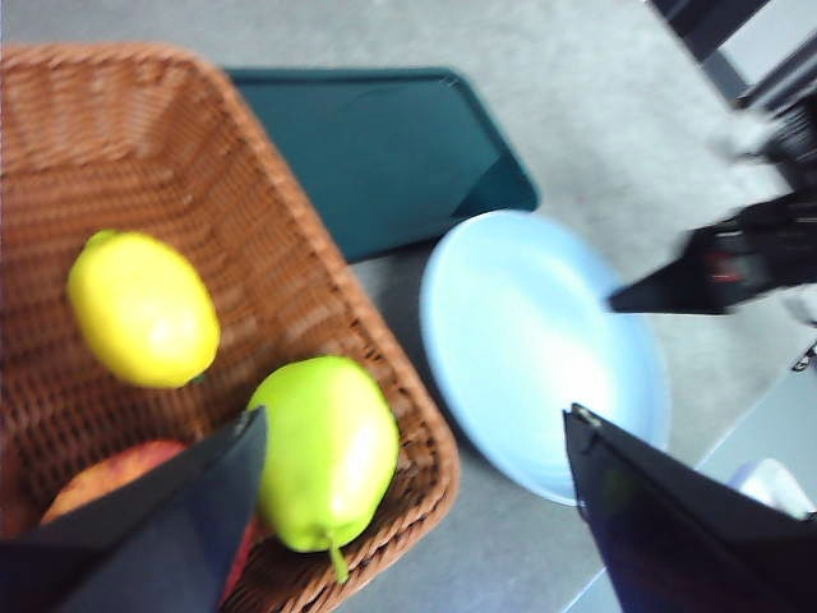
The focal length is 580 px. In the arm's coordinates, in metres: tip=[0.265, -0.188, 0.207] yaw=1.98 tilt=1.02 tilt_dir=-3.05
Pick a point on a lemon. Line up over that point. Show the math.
Lemon: pixel (144, 313)
Spot straight below the gripper: (234, 565)
Error right in the image ≈ -0.066 m
Error up in the image ≈ 0.083 m
Image right, in the arm's axes = (cos(yaw), sin(yaw)) = (cos(1.98), sin(1.98)) = (-0.398, 0.917)
Image up, in the arm's axes = (-sin(yaw), cos(yaw)) = (-0.917, -0.398)
Move = error right × image right + error up × image up = -0.066 × (-0.398, 0.917) + 0.083 × (-0.917, -0.398) = (-0.050, -0.094) m
Goal = tip + move = (0.265, -0.188) + (-0.050, -0.094) = (0.215, -0.282) m
Distance to move = √((-0.050)² + (-0.094)²) = 0.106 m
Lined up to begin with (within 0.02 m)? 0.106 ≥ 0.02, so no
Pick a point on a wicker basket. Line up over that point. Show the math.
Wicker basket: pixel (384, 370)
Spot straight below the gripper: (234, 565)
Error right in the image ≈ 0.049 m
Error up in the image ≈ 0.087 m
Image right, in the arm's axes = (cos(yaw), sin(yaw)) = (cos(1.98), sin(1.98)) = (-0.398, 0.917)
Image up, in the arm's axes = (-sin(yaw), cos(yaw)) = (-0.917, -0.398)
Move = error right × image right + error up × image up = 0.049 × (-0.398, 0.917) + 0.087 × (-0.917, -0.398) = (-0.099, 0.010) m
Goal = tip + move = (0.265, -0.188) + (-0.099, 0.010) = (0.166, -0.178) m
Distance to move = √((-0.099)² + 0.010²) = 0.100 m
Lined up to begin with (within 0.02 m)? 0.100 ≥ 0.02, so no
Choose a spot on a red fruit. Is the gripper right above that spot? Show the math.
Red fruit: pixel (109, 474)
Spot straight below the gripper: (234, 565)
Error right in the image ≈ -0.062 m
Error up in the image ≈ 0.015 m
Image right, in the arm's axes = (cos(yaw), sin(yaw)) = (cos(1.98), sin(1.98)) = (-0.398, 0.917)
Image up, in the arm's axes = (-sin(yaw), cos(yaw)) = (-0.917, -0.398)
Move = error right × image right + error up × image up = -0.062 × (-0.398, 0.917) + 0.015 × (-0.917, -0.398) = (0.011, -0.063) m
Goal = tip + move = (0.265, -0.188) + (0.011, -0.063) = (0.276, -0.251) m
Distance to move = √(0.011² + (-0.063)²) = 0.064 m
Lined up (within 0.02 m)? 0.064 ≥ 0.02, so no
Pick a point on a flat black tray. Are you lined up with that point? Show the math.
Flat black tray: pixel (372, 146)
Spot straight below the gripper: (234, 565)
Error right in the image ≈ 0.051 m
Error up in the image ≈ 0.305 m
Image right, in the arm's axes = (cos(yaw), sin(yaw)) = (cos(1.98), sin(1.98)) = (-0.398, 0.917)
Image up, in the arm's axes = (-sin(yaw), cos(yaw)) = (-0.917, -0.398)
Move = error right × image right + error up × image up = 0.051 × (-0.398, 0.917) + 0.305 × (-0.917, -0.398) = (-0.300, -0.075) m
Goal = tip + move = (0.265, -0.188) + (-0.300, -0.075) = (-0.035, -0.263) m
Distance to move = √((-0.300)² + (-0.075)²) = 0.309 m
Lined up (within 0.02 m)? 0.309 ≥ 0.02, so no
